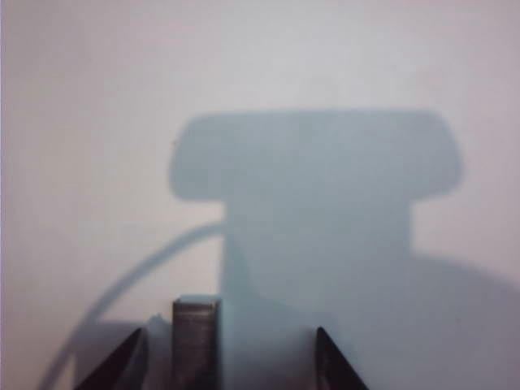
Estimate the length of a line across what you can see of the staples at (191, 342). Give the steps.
Physical size: about 1.2 cm
Edges: (172, 342), (218, 343)
Size in pixels = sqrt((218 - 172)^2 + (343 - 342)^2) = 46 px
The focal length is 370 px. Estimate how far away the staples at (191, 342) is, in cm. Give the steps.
Distance = focal length * physical size / size in pixels = 370 * 1.2 / 46 = 9.7 cm
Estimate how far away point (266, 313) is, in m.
0.10
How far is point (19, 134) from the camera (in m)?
0.11
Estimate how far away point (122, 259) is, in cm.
10.5
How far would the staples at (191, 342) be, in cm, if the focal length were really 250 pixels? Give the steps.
Distance = focal length * physical size / size in pixels = 250 * 1.2 / 46 = 6.5 cm
